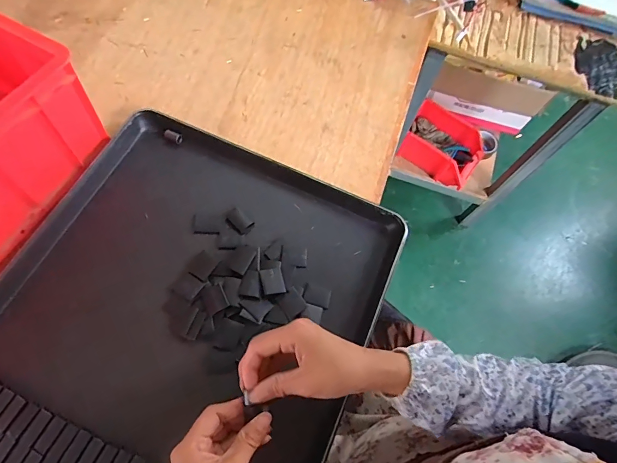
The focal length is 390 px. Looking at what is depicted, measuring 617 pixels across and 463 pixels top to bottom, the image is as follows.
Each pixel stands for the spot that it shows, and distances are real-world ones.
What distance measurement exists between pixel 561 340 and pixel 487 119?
788mm

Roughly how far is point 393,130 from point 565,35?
1.702 feet

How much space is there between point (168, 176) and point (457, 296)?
108.9cm

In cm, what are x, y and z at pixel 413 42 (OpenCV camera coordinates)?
(17.7, -31.9, 65.9)

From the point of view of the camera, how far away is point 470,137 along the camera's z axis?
118.6 centimetres

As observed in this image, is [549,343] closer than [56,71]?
No

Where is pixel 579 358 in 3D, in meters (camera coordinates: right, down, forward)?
(0.910, 0.428, 1.301)

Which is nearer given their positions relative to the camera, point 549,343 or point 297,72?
point 297,72

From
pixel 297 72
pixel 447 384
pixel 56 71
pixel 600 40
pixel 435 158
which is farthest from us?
pixel 435 158

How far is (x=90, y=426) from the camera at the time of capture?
1.252 feet

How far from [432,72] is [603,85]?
32.6 centimetres

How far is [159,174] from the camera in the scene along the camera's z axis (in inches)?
19.88

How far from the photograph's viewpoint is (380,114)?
23.50 inches

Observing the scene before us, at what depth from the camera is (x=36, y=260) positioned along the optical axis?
0.446 metres

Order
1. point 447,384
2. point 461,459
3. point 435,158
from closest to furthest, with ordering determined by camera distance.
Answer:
point 461,459, point 447,384, point 435,158

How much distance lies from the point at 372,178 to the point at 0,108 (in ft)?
1.396

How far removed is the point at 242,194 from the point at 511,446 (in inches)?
15.09

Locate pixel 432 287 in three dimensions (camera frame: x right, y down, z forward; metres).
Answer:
(0.414, 0.188, 1.299)

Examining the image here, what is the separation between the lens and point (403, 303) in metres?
1.303

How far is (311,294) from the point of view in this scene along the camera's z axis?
1.521 feet

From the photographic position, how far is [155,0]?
2.134ft

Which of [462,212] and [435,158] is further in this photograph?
[462,212]

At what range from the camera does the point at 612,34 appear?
0.820 m
